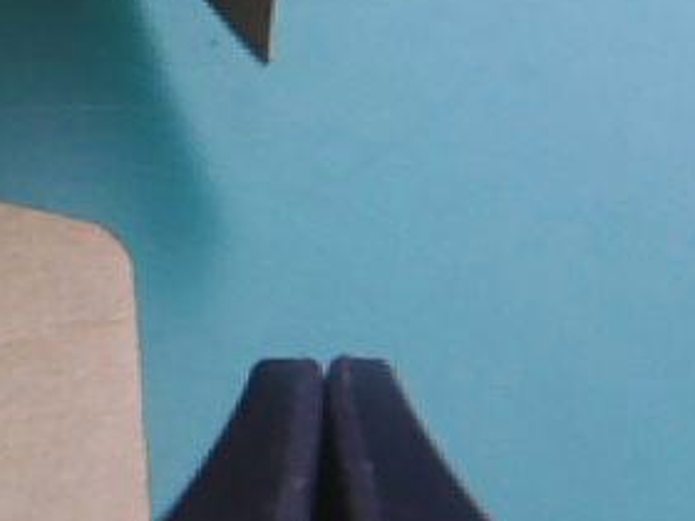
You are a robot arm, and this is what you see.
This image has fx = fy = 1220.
Q: In the actual world, the spot at pixel (616, 140) is how far from the spot at pixel (18, 447), in inches? Just the number.
A: 8.3
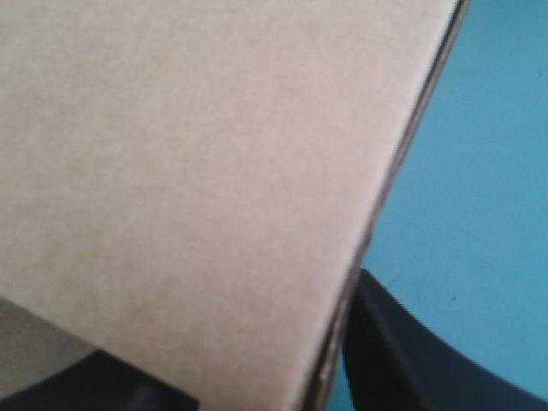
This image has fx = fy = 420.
Q: In the actual world, the spot at pixel (503, 109) is how far from the spot at pixel (511, 356), in inches? Just the number.
A: 6.1
